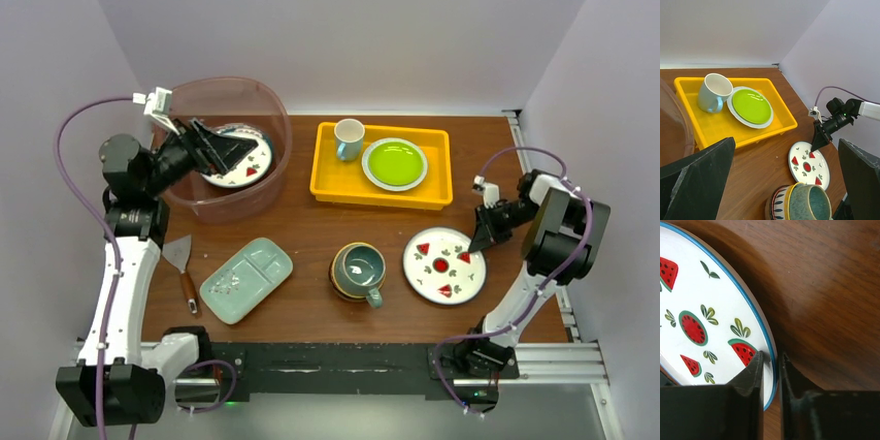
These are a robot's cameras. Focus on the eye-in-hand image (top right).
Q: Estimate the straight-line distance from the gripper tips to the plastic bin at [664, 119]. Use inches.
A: 13.2
